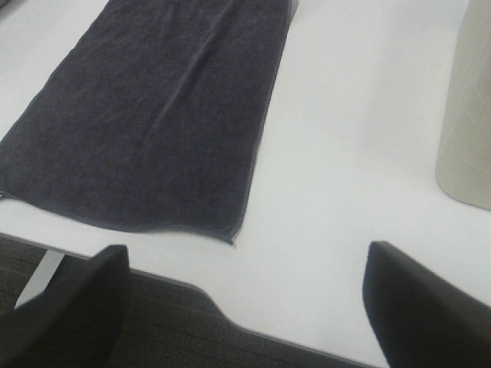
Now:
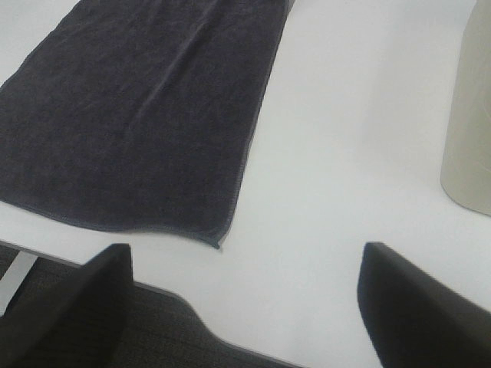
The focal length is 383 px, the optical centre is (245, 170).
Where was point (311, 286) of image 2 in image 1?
[317, 276]
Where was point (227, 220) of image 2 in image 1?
[239, 219]
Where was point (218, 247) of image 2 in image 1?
[231, 243]
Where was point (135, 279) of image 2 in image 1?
[158, 273]
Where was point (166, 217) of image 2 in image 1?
[184, 218]
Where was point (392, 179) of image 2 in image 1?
[391, 176]
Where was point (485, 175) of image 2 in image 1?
[474, 170]
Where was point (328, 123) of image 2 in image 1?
[330, 126]
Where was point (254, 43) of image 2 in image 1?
[259, 52]
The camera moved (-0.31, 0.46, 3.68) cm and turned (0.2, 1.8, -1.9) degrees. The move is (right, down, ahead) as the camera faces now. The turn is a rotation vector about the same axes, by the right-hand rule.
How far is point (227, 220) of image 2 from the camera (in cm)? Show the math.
Match in image 1: (239, 219)
Lens distortion: small
With the camera's turn undone = (239, 219) rotated by (-0.2, -1.8, 1.9) degrees = (225, 220)
Parallax in x = 225 − 227 = -2 px, too small to triangulate
Estimated depth ≈ 37.7 cm
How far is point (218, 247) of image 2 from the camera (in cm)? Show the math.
Match in image 1: (231, 243)
Lens distortion: small
With the camera's turn undone = (231, 243) rotated by (-0.2, -1.8, 1.9) degrees = (216, 244)
Parallax in y = 244 − 247 = -3 px, too small to triangulate
Estimated depth ≈ 35.8 cm
